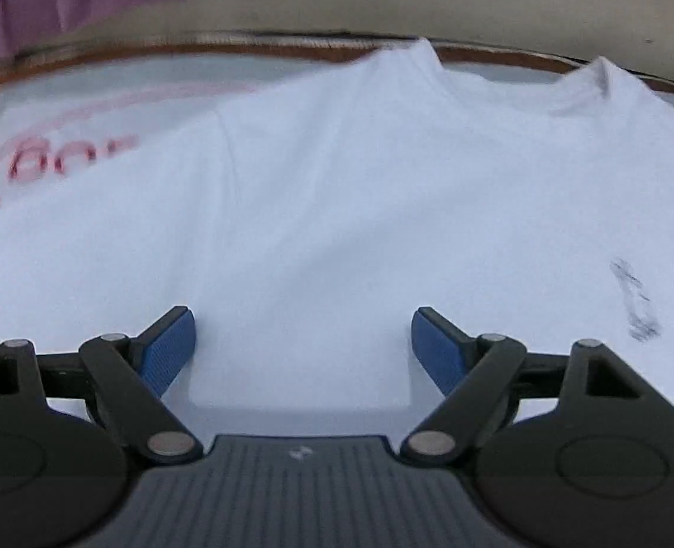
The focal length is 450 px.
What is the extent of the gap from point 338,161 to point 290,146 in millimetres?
23

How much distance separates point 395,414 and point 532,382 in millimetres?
58

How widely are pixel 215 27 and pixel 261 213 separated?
147 millimetres

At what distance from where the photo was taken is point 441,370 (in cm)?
12.6

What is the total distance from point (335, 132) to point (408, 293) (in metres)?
0.087

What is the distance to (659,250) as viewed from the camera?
19.1 centimetres

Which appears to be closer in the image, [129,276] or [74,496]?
[74,496]

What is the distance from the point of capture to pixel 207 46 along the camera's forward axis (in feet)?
0.739

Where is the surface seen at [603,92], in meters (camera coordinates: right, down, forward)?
(0.189, -0.117, 0.249)

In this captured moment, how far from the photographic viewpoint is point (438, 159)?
7.96 inches

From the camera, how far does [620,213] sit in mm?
200

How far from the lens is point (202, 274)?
160 millimetres

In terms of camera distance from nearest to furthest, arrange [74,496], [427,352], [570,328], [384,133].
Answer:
1. [74,496]
2. [427,352]
3. [570,328]
4. [384,133]

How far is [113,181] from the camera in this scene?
6.90 inches

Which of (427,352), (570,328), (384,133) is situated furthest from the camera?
(384,133)

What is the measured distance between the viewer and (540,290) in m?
0.174

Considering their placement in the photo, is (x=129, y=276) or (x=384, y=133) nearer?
(x=129, y=276)

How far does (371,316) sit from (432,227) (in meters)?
0.050

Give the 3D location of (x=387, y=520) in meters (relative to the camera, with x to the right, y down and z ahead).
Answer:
(0.007, 0.031, 0.048)

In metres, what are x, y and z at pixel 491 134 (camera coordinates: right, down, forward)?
(0.082, -0.071, 0.216)

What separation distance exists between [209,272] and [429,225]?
0.092m

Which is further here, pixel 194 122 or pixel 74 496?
pixel 194 122

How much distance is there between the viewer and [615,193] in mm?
206
